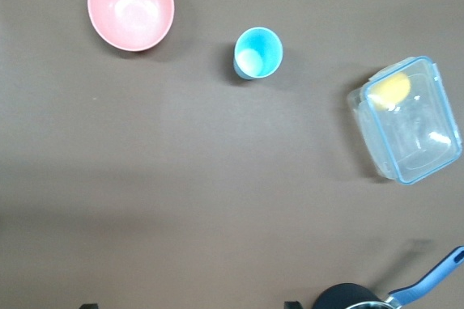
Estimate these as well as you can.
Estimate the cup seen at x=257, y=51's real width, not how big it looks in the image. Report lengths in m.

0.084

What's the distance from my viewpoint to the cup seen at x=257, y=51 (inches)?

21.9

